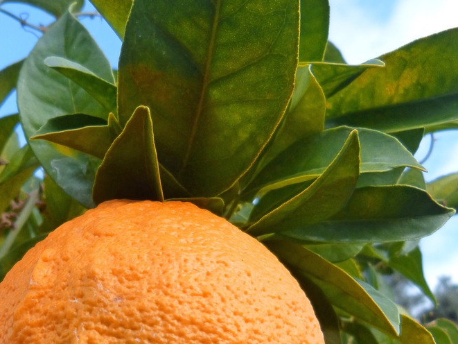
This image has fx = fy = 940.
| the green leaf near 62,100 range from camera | 269 millimetres. |
